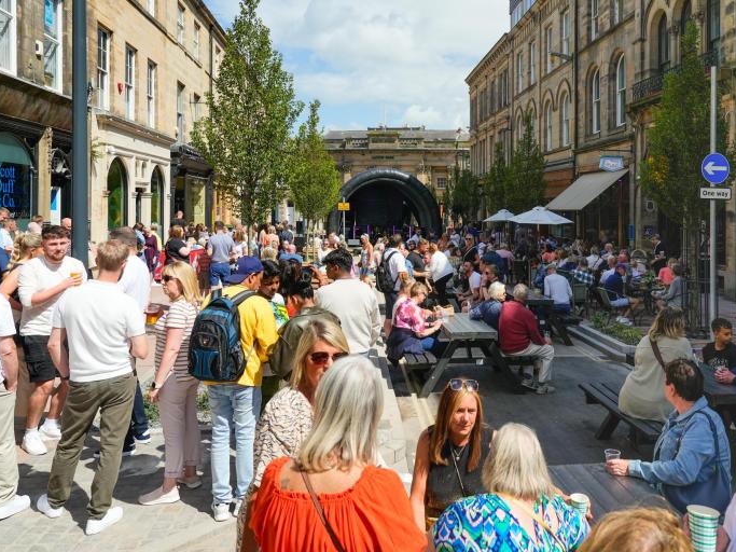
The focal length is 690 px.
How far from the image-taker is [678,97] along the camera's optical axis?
43.4 feet

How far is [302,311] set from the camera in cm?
490

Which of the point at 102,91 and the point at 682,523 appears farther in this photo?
the point at 102,91

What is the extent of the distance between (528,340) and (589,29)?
76.8 ft

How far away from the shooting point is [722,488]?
4.16m

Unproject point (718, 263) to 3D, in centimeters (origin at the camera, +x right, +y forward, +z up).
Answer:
(960, 1879, 34)

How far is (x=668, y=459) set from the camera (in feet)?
13.9

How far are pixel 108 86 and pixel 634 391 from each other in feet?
59.3

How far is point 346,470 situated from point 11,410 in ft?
11.6

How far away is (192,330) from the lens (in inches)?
195

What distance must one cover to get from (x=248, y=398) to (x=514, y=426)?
2488 mm

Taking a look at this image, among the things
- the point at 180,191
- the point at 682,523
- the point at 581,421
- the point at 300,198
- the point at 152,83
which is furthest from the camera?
the point at 300,198

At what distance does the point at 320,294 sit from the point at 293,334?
1806mm

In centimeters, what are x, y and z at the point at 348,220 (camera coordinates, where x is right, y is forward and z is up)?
(-164, 5834, 469)

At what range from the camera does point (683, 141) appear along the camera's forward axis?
12985 mm

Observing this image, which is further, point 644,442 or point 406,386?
point 406,386

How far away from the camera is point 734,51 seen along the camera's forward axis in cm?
1711

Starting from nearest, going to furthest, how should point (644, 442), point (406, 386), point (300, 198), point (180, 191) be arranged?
point (644, 442)
point (406, 386)
point (180, 191)
point (300, 198)

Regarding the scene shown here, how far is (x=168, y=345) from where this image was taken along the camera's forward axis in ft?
16.6

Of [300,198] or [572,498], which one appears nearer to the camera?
[572,498]

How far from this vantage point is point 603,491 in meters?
4.07

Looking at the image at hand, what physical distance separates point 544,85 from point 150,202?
20.6 meters

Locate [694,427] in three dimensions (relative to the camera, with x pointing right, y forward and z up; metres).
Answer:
(2.00, 4.21, -0.93)
